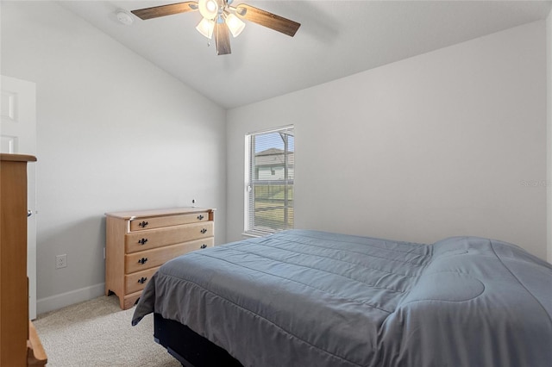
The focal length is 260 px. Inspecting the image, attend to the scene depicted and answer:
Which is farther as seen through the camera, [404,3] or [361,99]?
[361,99]

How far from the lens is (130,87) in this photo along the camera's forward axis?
294 centimetres

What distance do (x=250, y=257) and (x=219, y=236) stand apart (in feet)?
7.81

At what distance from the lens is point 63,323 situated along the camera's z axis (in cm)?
215

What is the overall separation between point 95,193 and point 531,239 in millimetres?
3809

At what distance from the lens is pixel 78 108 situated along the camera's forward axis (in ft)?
8.42

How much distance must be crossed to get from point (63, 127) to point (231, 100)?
6.41 ft

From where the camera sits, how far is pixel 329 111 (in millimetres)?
2855

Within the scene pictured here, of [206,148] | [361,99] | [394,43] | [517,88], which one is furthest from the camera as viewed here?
[206,148]

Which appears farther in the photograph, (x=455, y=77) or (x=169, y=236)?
(x=169, y=236)

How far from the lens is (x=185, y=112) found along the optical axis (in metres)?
3.45

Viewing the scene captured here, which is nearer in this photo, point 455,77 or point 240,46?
point 455,77

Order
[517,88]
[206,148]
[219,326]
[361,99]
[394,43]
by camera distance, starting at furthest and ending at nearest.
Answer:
[206,148] > [361,99] > [394,43] > [517,88] > [219,326]

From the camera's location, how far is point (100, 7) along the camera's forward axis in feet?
8.02

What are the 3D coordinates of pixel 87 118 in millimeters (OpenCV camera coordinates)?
(-1922, -664, 2625)

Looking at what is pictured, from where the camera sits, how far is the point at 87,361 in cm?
168

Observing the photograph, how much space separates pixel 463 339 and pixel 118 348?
2103mm

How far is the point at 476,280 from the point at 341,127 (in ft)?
6.78

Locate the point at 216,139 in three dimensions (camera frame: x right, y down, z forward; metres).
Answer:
(-0.88, -0.66, 3.83)

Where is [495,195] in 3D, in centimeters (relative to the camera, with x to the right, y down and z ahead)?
(167, 10, 196)

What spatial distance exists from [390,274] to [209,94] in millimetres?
3234

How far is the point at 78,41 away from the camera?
8.45 feet

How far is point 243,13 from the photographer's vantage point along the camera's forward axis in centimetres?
175
